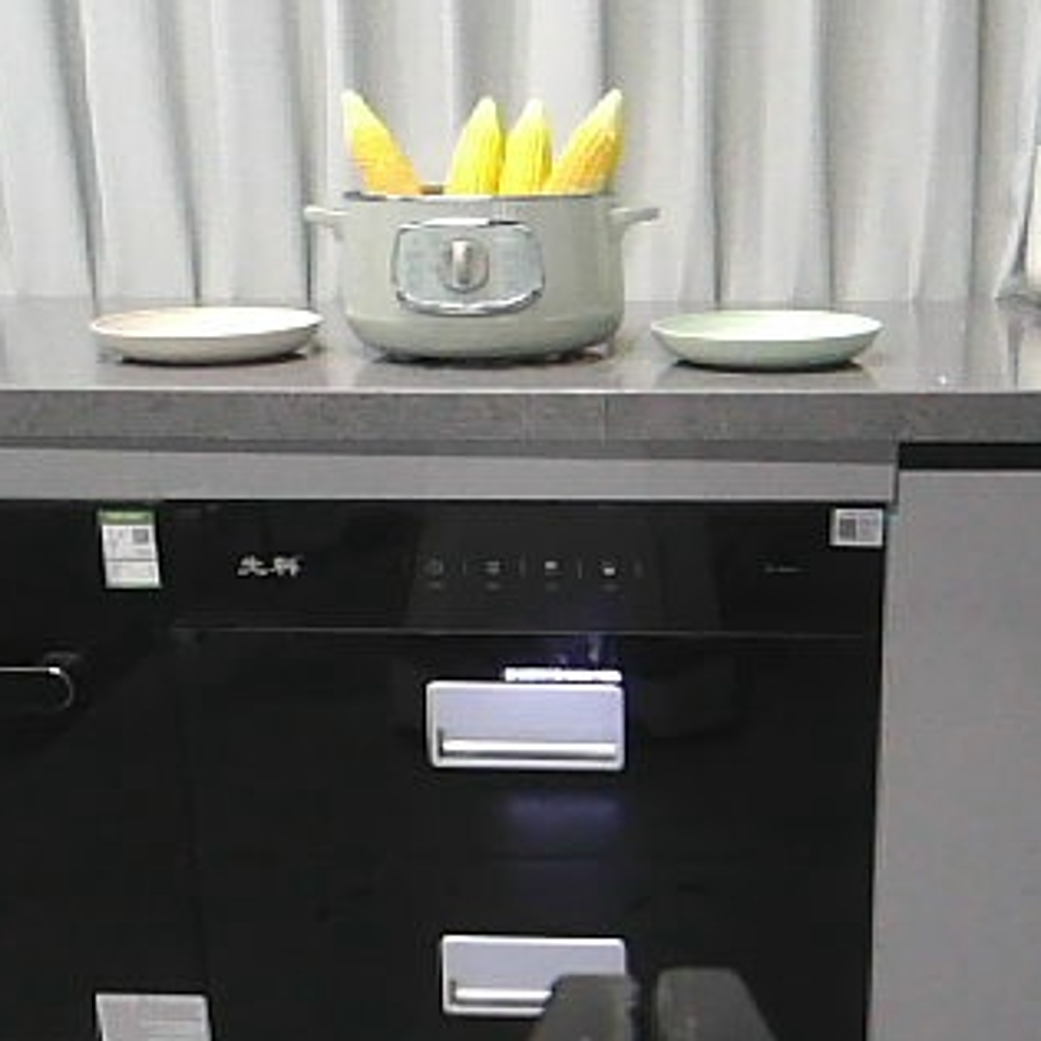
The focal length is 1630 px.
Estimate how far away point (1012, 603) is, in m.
1.293
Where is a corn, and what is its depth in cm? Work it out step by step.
Location: (589, 160)
Endpoints: (574, 188), (621, 94)
Size in the image = sqrt((621 - 574)^2 + (188 - 94)^2) = 105 px
True size ≈ 9.0 cm
Distance = focal length * true size / size in the image = 1630 * 9.0 / 105 = 139.7 cm
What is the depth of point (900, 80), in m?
1.765
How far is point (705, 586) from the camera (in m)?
1.311
